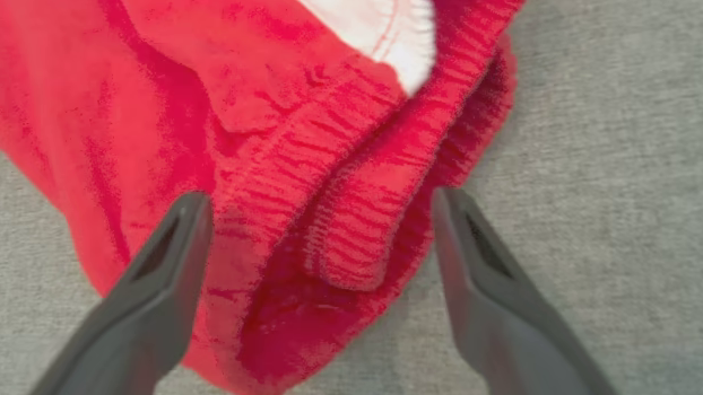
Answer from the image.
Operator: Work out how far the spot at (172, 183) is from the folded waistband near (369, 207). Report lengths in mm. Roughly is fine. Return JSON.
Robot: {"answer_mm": 58}
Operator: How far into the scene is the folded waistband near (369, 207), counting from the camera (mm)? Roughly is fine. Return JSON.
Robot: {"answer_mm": 114}
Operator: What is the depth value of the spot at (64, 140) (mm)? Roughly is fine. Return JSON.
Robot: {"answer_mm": 153}
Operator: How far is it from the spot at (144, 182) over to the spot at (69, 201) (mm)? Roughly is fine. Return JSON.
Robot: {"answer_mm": 28}
